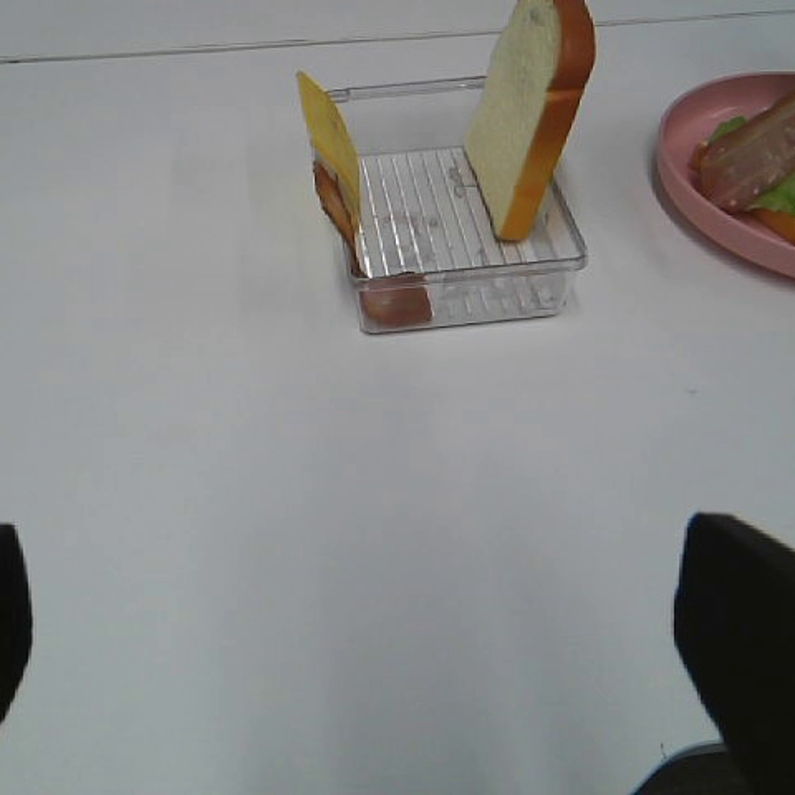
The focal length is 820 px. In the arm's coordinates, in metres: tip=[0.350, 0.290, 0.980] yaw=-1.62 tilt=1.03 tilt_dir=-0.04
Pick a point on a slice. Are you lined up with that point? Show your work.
Slice: at (542, 62)
Where the gripper would land if it went straight down: below the picture
Offset right in the picture ≈ 0.110 m
Offset up in the picture ≈ 0.371 m
Picture right, in the arm's axes = (cos(yaw), sin(yaw)) = (cos(-1.62), sin(-1.62)) = (-0.049, -0.999)
Picture up, in the arm's axes = (-sin(yaw), cos(yaw)) = (0.999, -0.049)
Move = offset right × picture right + offset up × picture up = 0.110 × (-0.049, -0.999) + 0.371 × (0.999, -0.049) = (0.365, -0.128) m
Target = tip + move = (0.350, 0.290) + (0.365, -0.128) = (0.715, 0.162) m
Length of the move = √(0.365² + (-0.128)²) = 0.387 m
Lined up (within 0.02 m)? 0.387 ≥ 0.02, so no
